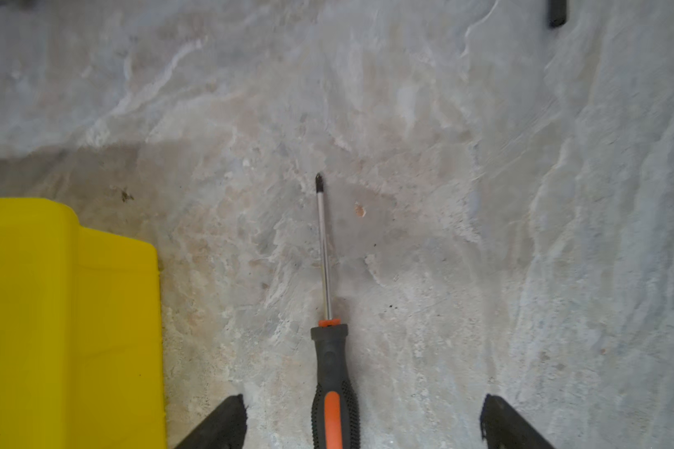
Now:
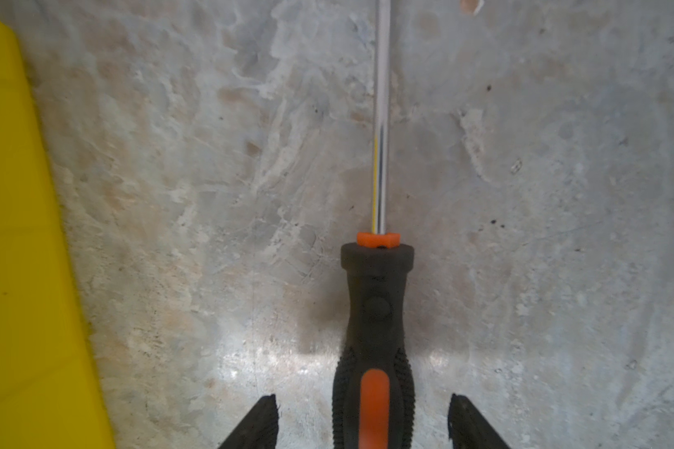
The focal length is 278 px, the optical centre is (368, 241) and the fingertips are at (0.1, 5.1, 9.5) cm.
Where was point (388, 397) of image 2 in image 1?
[339, 407]
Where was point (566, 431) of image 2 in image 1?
[467, 435]
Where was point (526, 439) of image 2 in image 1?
[443, 444]
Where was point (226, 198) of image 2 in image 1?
[251, 312]
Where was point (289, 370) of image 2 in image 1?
[286, 412]
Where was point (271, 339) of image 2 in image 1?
[275, 393]
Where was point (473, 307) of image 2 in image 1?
[390, 356]
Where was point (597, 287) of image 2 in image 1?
[455, 334]
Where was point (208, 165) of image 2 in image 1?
[242, 296]
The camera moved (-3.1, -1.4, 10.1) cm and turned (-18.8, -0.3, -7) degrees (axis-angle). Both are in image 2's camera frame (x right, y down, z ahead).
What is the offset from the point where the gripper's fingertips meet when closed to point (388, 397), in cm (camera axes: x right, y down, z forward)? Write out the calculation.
In image 1: (339, 407)
Lens distortion: small
Corrected for the turn = (339, 407) rotated by (18.8, 0.3, 7) degrees = (331, 297)
Parallax in y = 297 − 397 = -100 px
Pixels from centre = 297 − 241 = 56 px
Depth = (focal length × move down − pixels from centre × move ahead) ÷ parallax = (278 × (-1.4) − 56 × 10.1) ÷ (-100) = (-389.2 − 565.6) ÷ (-100) = -954.8 ÷ (-100) = 9.5 cm
Right of the camera ≈ 0.7 cm
Down from the camera ≈ 5.0 cm
From the fingertips = (right, down, depth) − fingertips = (0.7, 5.0, 9.5) − (0.1, 5.1, 9.5) = (0.6, -0.1, 0.0) cm
If I closed now, would that point be between the fingertips? yes
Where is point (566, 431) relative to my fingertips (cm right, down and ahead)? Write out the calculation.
In image 1: (467, 435)
Lens distortion: small
Corrected for the turn = (467, 435) rotated by (18.8, 0.3, 7) degrees = (438, 330)
Parallax in x = 438 − 566 = -128 px
Pixels from centre = 438 − 368 = 70 px
Depth = (focal length × move right − pixels from centre × move ahead) ÷ parallax = (278 × (-3.1) − 70 × 10.1) ÷ (-128) = (-861.8 − 707) ÷ (-128) = -1568.8 ÷ (-128) = 12.3 cm
Right of the camera ≈ 8.8 cm
Down from the camera ≈ 7.9 cm
From the fingertips = (right, down, depth) − fingertips = (8.8, 7.9, 12.3) − (0.1, 5.1, 9.5) = (8.7, 2.8, 2.8) cm
If I closed now, would that point be between the fingertips? no
